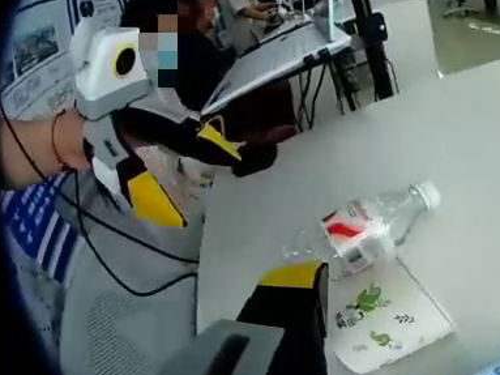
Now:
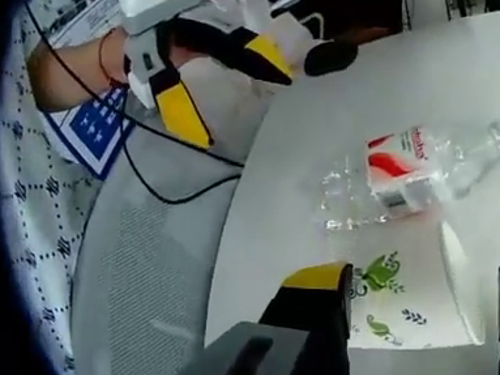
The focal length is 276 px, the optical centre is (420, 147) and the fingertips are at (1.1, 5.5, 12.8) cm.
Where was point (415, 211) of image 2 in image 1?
[370, 262]
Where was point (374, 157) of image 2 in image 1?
[330, 227]
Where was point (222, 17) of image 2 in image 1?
[168, 108]
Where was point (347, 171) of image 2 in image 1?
[303, 246]
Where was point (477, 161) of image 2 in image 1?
[405, 215]
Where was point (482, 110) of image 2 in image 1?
[395, 180]
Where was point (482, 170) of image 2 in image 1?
[409, 223]
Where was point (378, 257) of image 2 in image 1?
[362, 291]
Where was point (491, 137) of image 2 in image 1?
[410, 195]
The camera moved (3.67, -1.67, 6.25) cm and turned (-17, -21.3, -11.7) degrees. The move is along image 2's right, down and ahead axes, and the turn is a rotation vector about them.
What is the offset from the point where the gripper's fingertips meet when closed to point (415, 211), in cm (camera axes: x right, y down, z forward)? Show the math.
Same point in image 1: (370, 262)
Lens distortion: too large to triangulate
Depth by eye: about 19.7 cm
Right of the camera = (x - centre x) * depth / focal length = (415 - 420) * 19.7 / 276 = -0.4 cm
Down from the camera = (y - centre y) * depth / focal length = (211 - 147) * 19.7 / 276 = 4.6 cm
From the fingertips = (right, down, depth) - fingertips = (-0.4, 4.6, 19.7) - (1.1, 5.5, 12.8) = (-1.5, -0.9, 6.9) cm
Between the fingers? no
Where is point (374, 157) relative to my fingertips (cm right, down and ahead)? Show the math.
Same point in image 1: (330, 227)
Lens distortion: too large to triangulate
Depth by eye: about 18.6 cm
Right of the camera = (x - centre x) * depth / focal length = (374 - 420) * 18.6 / 276 = -3.1 cm
Down from the camera = (y - centre y) * depth / focal length = (157 - 147) * 18.6 / 276 = 0.7 cm
From the fingertips = (right, down, depth) - fingertips = (-3.1, 0.7, 18.6) - (1.1, 5.5, 12.8) = (-4.2, -4.8, 5.8) cm
Between the fingers? no
